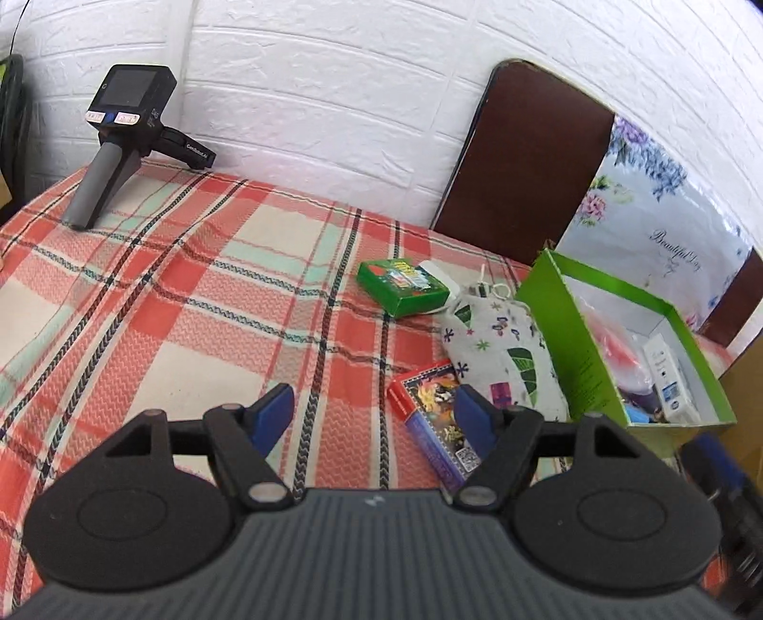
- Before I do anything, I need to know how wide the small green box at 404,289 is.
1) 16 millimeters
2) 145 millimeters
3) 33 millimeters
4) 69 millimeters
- 4
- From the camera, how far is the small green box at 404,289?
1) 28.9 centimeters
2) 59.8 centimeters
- 1
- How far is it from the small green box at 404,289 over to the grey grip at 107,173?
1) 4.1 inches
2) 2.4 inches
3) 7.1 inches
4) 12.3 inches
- 4
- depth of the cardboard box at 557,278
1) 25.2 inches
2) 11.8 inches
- 2
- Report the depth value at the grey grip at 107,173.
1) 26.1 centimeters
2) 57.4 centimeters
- 1
